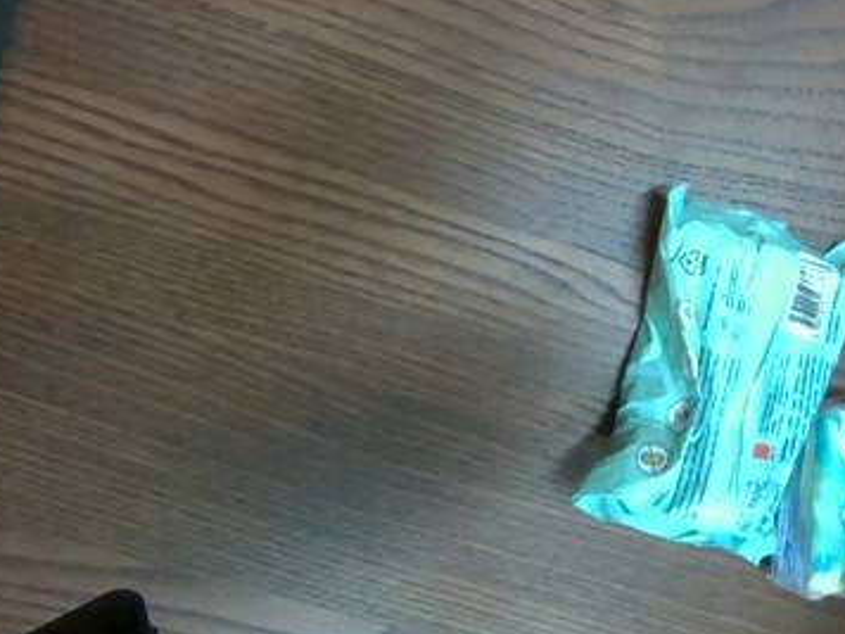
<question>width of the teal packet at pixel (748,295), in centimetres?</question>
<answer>It's about 6.8 cm across.</answer>
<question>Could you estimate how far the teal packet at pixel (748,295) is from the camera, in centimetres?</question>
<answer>About 26.9 cm.</answer>
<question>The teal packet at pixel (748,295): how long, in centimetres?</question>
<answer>Around 11.9 cm, longest side.</answer>
